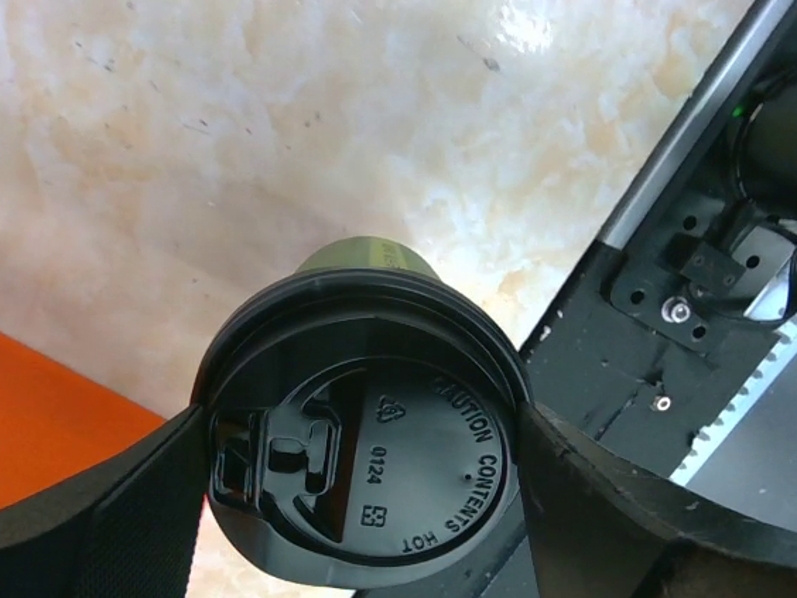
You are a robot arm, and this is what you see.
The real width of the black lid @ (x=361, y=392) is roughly 6.7 centimeters.
